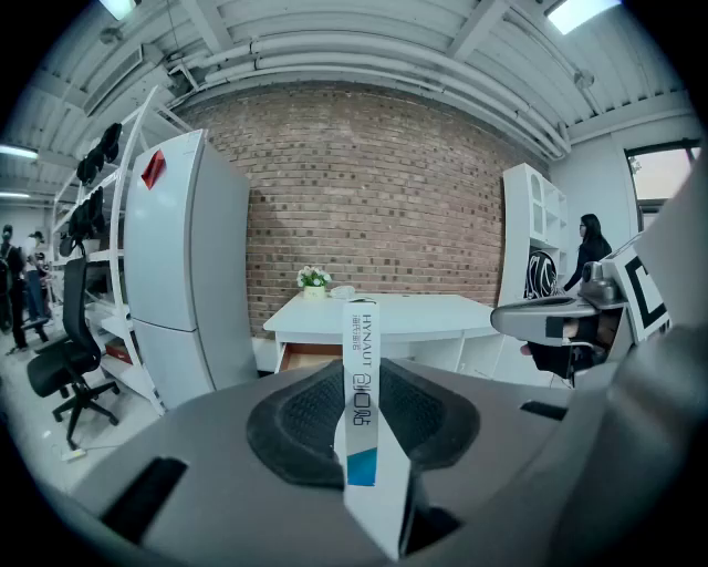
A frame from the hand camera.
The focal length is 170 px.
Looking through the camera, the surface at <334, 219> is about 1051 mm away.
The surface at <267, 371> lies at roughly 1124 mm from the camera.
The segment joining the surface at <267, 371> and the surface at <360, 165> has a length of 1661 mm.
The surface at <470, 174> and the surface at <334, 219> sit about 1231 mm from each other.
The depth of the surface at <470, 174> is 1108 mm.
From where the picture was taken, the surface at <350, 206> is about 1048 mm away.
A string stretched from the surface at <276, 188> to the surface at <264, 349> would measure 1133 mm.
